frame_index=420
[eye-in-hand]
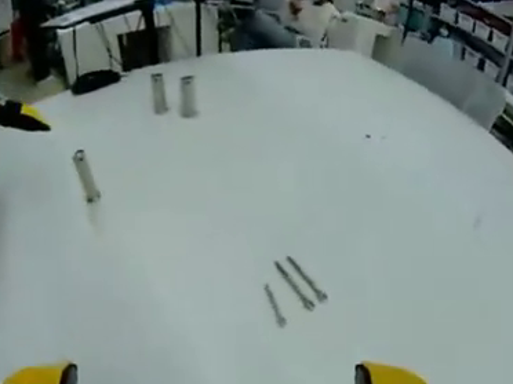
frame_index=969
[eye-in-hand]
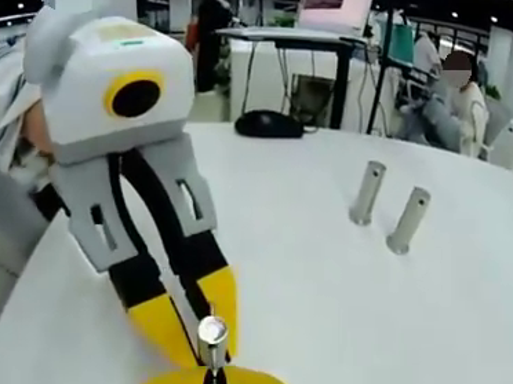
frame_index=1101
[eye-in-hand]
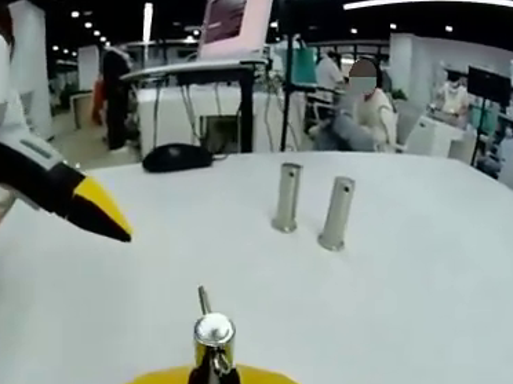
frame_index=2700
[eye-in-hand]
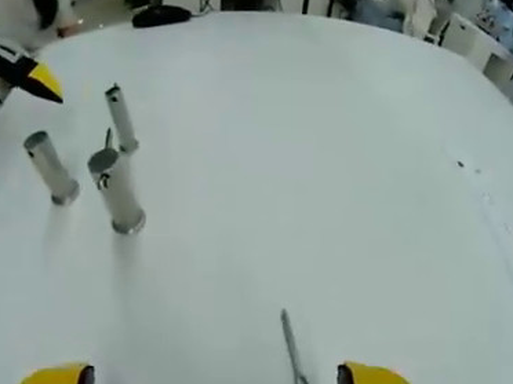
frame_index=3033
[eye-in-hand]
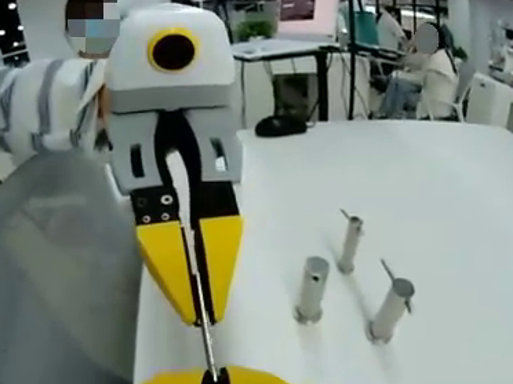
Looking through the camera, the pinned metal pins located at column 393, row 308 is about 19 cm away.
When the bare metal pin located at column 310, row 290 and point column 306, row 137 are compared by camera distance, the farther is point column 306, row 137.
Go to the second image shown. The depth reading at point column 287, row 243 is 26 cm.
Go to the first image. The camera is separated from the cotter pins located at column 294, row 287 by 24 cm.
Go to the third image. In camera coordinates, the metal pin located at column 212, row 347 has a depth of 9 cm.
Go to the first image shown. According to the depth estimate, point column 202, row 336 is 19 cm from the camera.
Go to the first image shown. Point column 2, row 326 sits 16 cm from the camera.
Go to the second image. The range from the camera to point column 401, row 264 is 25 cm.
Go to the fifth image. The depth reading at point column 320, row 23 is 69 cm.
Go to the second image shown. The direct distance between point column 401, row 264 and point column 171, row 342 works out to 22 cm.
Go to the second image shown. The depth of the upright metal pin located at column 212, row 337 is 11 cm.
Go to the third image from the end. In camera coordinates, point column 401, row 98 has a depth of 365 cm.
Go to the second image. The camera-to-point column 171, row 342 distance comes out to 12 cm.
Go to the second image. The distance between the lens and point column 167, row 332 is 12 cm.
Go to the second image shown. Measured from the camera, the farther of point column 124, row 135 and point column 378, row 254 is point column 378, row 254.
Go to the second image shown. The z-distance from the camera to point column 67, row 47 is 10 cm.
